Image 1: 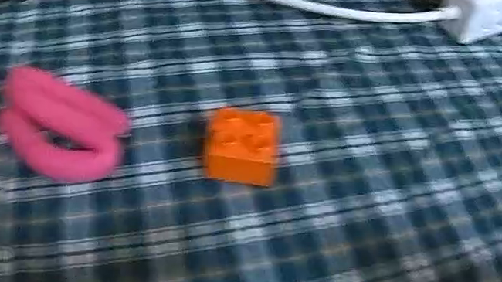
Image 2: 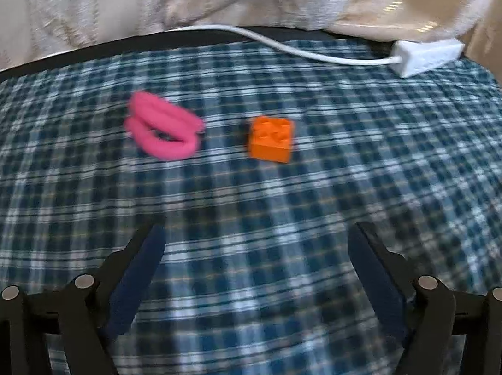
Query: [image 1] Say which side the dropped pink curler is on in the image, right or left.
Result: left
